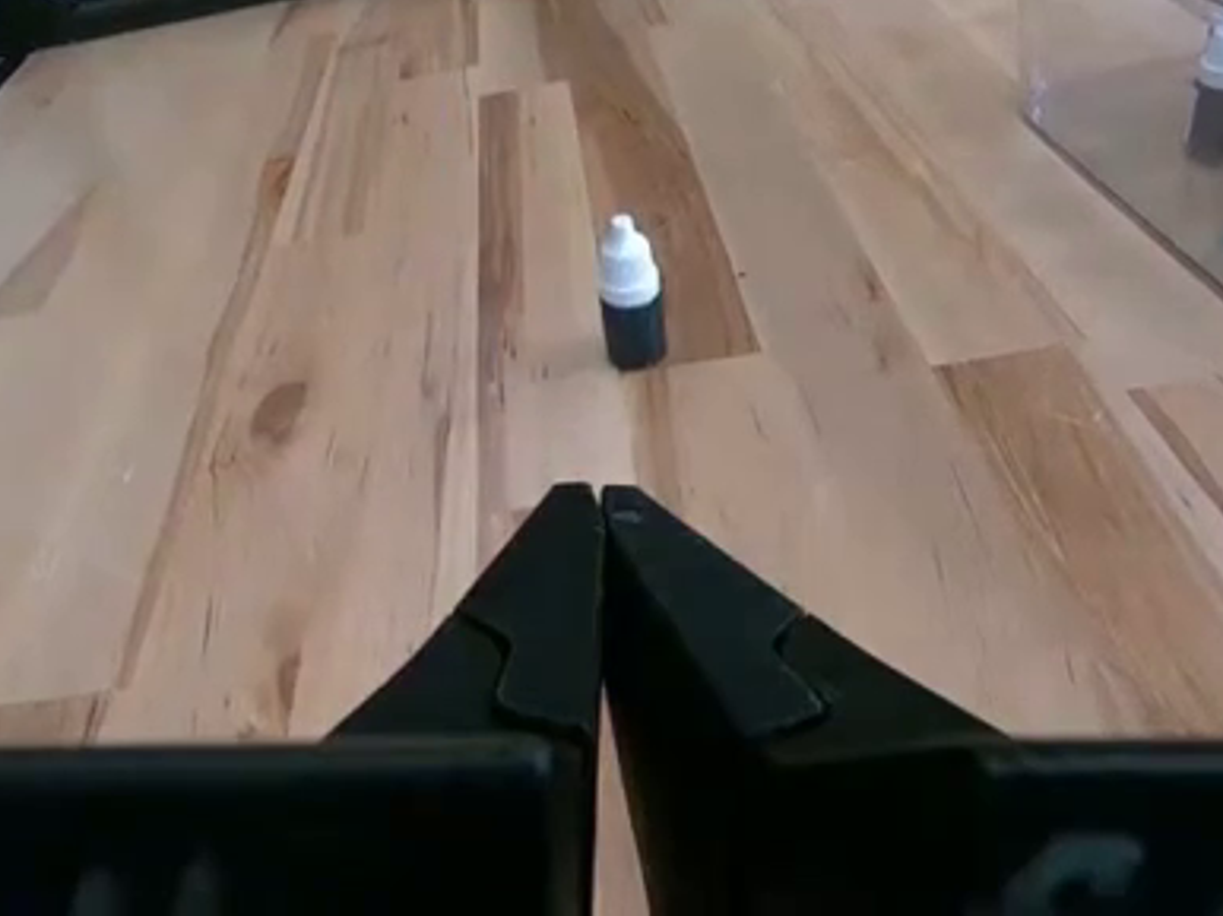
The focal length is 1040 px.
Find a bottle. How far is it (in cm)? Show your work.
Pixel: (628, 270)
Endpoints: (622, 216), (638, 370)
Apparent size = sqrt((638 - 622)**2 + (370 - 216)**2) = 155 px
Actual size ~ 4.8 cm
Distance from the camera = focal length * actual size / apparent size = 1040 * 4.8 / 155 = 32.2 cm
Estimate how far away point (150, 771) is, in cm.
3.6
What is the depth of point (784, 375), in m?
0.30
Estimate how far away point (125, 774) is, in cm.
3.6
